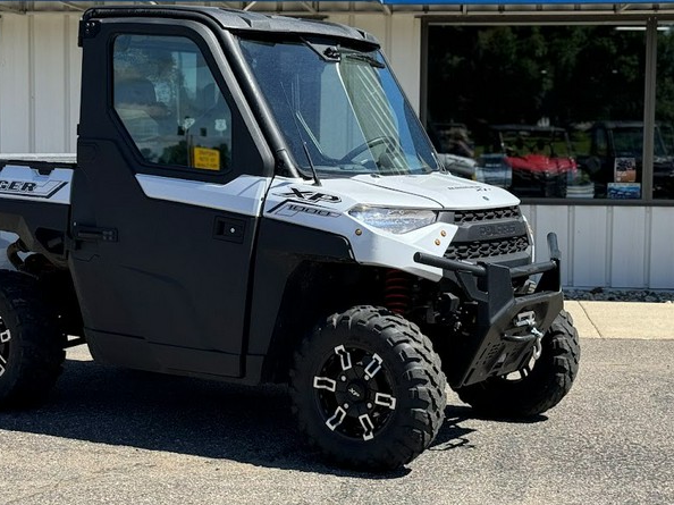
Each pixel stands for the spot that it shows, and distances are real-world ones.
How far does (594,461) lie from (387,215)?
1713 mm

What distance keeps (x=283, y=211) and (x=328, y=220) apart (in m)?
0.26

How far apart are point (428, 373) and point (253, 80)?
1796 millimetres

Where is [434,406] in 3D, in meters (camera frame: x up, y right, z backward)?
(-0.74, 0.46, -5.85)

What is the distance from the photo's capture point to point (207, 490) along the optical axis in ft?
18.7

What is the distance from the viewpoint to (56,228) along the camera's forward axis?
6.78 m

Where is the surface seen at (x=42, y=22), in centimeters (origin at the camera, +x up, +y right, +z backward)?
(237, -303, -1225)

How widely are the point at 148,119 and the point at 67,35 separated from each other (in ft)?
20.3

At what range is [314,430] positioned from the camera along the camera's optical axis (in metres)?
6.06

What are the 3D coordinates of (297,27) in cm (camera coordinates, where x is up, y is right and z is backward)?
(126, -22, -677)

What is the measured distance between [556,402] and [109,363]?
2.60 metres

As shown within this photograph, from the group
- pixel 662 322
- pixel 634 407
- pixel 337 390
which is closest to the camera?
pixel 337 390

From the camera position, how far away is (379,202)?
19.8 feet

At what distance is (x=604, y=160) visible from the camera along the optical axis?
39.7 feet

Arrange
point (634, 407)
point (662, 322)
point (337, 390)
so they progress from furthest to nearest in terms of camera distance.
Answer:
point (662, 322) > point (634, 407) > point (337, 390)

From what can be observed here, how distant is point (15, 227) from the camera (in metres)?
7.00

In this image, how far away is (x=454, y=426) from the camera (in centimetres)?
705

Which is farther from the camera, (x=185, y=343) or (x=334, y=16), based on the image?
(x=334, y=16)

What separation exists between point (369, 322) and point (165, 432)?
155 cm

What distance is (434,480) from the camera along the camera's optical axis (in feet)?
19.6

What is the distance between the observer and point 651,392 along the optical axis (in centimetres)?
806

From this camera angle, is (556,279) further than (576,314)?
No

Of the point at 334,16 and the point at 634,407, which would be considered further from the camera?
the point at 334,16
